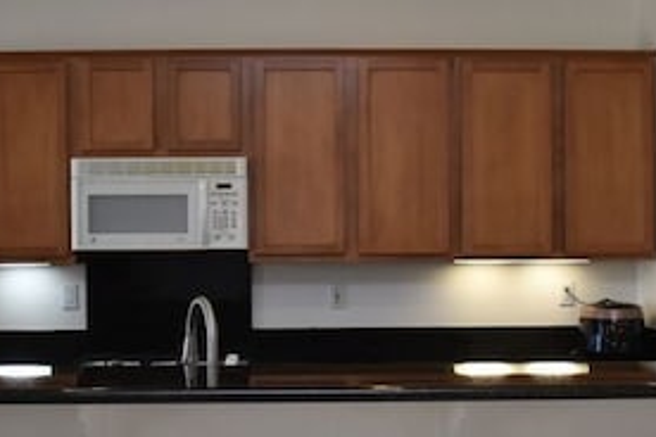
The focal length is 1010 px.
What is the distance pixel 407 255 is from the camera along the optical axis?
4333mm

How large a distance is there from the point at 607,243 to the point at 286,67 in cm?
157

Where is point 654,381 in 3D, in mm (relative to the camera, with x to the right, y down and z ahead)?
(733, 366, 2243)

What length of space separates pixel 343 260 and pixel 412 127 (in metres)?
0.64

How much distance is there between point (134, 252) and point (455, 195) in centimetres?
146

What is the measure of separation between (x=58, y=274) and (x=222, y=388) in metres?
2.67

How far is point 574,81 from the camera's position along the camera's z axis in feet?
14.4

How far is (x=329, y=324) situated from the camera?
4666 millimetres

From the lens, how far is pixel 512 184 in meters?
4.35

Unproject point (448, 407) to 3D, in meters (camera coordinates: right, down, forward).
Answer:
(0.28, 0.45, 2.35)

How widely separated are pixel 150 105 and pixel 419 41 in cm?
130

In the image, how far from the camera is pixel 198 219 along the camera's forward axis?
421 centimetres

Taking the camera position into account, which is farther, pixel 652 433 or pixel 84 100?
pixel 84 100

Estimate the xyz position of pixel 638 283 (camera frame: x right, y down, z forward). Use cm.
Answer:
(145, 31, 469)

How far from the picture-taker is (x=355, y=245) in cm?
433

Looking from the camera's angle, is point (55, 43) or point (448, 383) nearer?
point (448, 383)

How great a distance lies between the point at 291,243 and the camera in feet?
14.2

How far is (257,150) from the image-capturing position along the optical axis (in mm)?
4320

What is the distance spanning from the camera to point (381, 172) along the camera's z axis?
433 centimetres

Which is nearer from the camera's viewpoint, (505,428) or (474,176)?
(505,428)

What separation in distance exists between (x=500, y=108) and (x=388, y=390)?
2463mm
